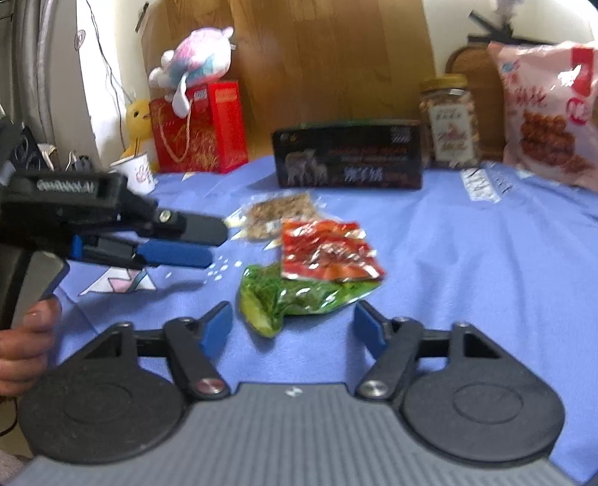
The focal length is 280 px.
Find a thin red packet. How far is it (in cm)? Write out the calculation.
Position in the image: (329, 250)
Edge pixels: (282, 250), (373, 250)
Span in pixels = 373 − 282 = 91 px
Actual span ≈ 6.7 cm
Distance = focal length × actual span / span in pixels = 280 × 6.7 / 91 = 20.6 cm
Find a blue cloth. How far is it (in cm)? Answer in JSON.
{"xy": [511, 267], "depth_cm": 15.4}
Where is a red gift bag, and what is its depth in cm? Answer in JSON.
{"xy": [206, 142], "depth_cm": 53.0}
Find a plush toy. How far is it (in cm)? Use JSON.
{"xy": [200, 60], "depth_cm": 43.7}
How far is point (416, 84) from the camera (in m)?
0.426
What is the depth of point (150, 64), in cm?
61.9
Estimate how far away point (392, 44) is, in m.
0.399
